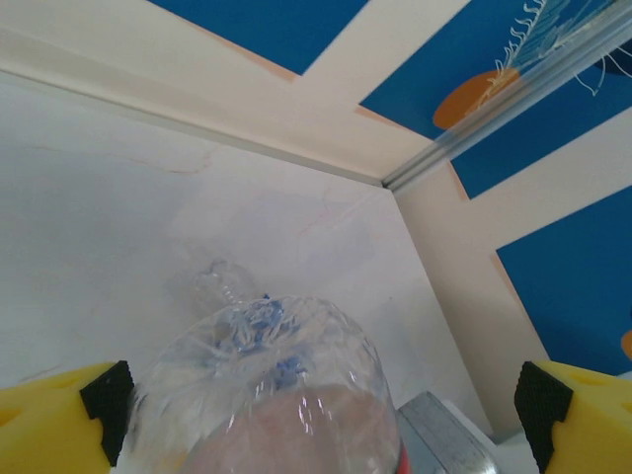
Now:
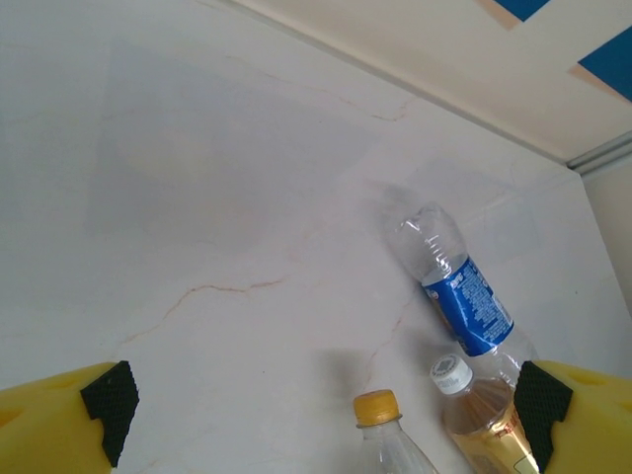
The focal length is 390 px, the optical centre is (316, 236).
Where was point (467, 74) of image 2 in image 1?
[268, 119]
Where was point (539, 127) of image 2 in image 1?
[348, 156]
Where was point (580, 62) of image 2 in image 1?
[360, 104]
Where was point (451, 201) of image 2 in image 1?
[261, 241]
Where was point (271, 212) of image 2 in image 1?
[46, 294]
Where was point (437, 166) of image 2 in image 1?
[246, 209]
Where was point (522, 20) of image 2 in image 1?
[300, 74]
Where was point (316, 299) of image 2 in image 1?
hidden
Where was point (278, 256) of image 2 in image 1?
[58, 338]
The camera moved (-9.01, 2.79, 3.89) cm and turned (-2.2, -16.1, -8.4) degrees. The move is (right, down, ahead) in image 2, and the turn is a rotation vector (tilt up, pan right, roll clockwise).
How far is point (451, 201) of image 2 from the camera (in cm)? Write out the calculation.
Match in image 1: (261, 241)
Lens distortion: small
Without the rotation = (261, 241) rotated by (2.2, 16.1, 8.4) degrees = (372, 226)
Parallax in x = 372 - 451 = -79 px
Pixels from centre = 372 - 316 = 56 px
Depth = (focal length · move right - pixels from centre · move ahead) / parallax = (390 · (-9.01) - 56 · 3.89) / (-79) = (-3513.9 - 217.84) / (-79) = -3731.74 / (-79) = 47.2 cm
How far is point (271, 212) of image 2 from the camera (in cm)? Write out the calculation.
Match in image 1: (46, 294)
Lens distortion: small
Without the rotation = (46, 294) rotated by (2.2, 16.1, 8.4) degrees = (181, 245)
Parallax in x = 181 - 271 = -90 px
Pixels from centre = 181 - 316 = -135 px
Depth = (focal length · move right - pixels from centre · move ahead) / parallax = (390 · (-9.01) - (-135) · 3.89) / (-90) = (-3513.9 - (-525.15)) / (-90) = -2988.75 / (-90) = 33.2 cm
